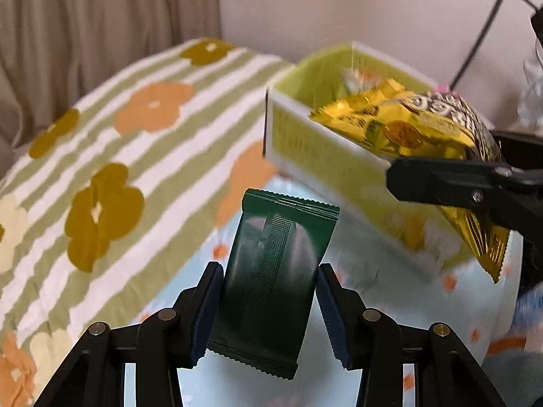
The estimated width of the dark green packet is 5 centimeters.
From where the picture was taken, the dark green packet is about 12 centimeters away.
